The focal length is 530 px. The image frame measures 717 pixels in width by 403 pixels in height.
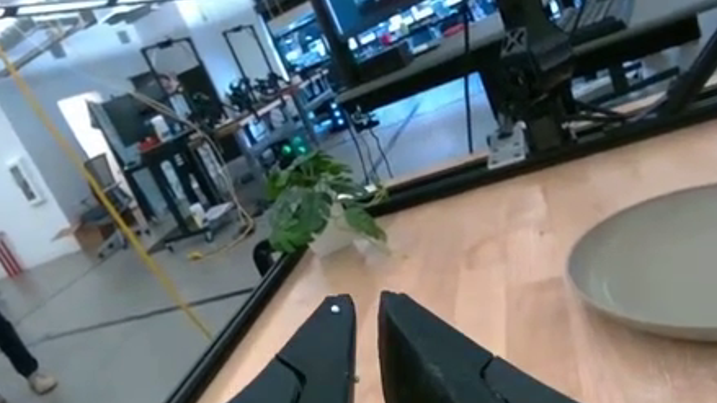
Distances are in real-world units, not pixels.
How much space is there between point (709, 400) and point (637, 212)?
0.22 metres

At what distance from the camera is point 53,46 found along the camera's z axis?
15.314 feet

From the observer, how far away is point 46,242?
5140mm

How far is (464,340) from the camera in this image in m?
0.08

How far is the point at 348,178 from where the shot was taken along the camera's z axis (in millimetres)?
767

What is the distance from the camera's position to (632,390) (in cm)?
33.8

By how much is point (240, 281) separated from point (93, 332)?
3.791 ft

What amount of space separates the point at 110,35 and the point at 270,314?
510.5 centimetres

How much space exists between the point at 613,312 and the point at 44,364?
147.28 inches

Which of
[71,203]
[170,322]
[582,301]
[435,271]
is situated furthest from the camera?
[71,203]

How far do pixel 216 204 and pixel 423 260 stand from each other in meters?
4.16

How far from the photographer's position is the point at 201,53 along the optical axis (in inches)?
190.72

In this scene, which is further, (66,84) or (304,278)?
(66,84)

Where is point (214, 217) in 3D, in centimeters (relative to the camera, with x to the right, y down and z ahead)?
(-126.4, 14.4, 453.5)

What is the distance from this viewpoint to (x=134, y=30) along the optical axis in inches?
194.00

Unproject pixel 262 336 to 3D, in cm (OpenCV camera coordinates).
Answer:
(-11.3, 15.8, 60.6)

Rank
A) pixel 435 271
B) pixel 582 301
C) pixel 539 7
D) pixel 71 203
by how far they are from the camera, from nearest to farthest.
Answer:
pixel 582 301
pixel 435 271
pixel 539 7
pixel 71 203

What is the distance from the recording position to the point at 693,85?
689mm

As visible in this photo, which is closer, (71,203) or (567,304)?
(567,304)

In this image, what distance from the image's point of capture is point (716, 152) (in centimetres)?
59.8

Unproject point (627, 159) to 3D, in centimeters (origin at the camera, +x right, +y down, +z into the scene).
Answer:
(32.4, -5.1, 66.9)

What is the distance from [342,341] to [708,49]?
2.444ft
